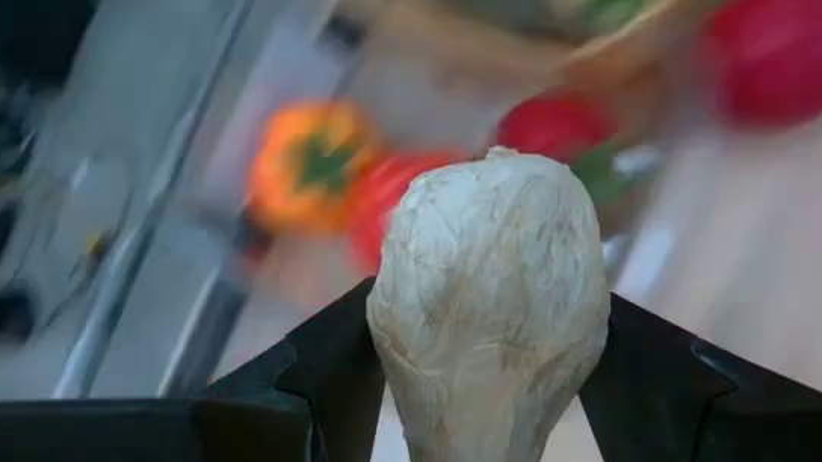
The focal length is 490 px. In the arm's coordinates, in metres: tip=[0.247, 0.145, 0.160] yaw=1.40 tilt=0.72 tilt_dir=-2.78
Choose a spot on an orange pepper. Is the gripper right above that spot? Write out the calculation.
Orange pepper: pixel (307, 165)
Spot straight below the gripper: (474, 301)
Gap right in the image ≈ -0.128 m
Gap up in the image ≈ 0.085 m
Image right, in the arm's axes = (cos(yaw), sin(yaw)) = (cos(1.40), sin(1.40)) = (0.170, 0.985)
Image up, in the arm's axes = (-sin(yaw), cos(yaw)) = (-0.985, 0.170)
Move = gap right × image right + gap up × image up = -0.128 × (0.170, 0.985) + 0.085 × (-0.985, 0.170) = (-0.105, -0.112) m
New position = tip + move = (0.247, 0.145) + (-0.105, -0.112) = (0.142, 0.033) m
Distance to move = √((-0.105)² + (-0.112)²) = 0.154 m
Lined up (within 0.02 m)? 0.154 ≥ 0.02, so no
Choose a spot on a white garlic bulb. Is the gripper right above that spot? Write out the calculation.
White garlic bulb: pixel (488, 295)
Spot straight below the gripper: (474, 301)
Gap right in the image ≈ 0.016 m
Gap up in the image ≈ -0.002 m
Image right, in the arm's axes = (cos(yaw), sin(yaw)) = (cos(1.40), sin(1.40)) = (0.170, 0.985)
Image up, in the arm's axes = (-sin(yaw), cos(yaw)) = (-0.985, 0.170)
Move = gap right × image right + gap up × image up = 0.016 × (0.170, 0.985) + (-0.002) × (-0.985, 0.170) = (0.005, 0.015) m
New position = tip + move = (0.247, 0.145) + (0.005, 0.015) = (0.252, 0.160) m
Distance to move = √(0.005² + 0.015²) = 0.016 m
Lined up (within 0.02 m)? 0.016 < 0.02, so yes
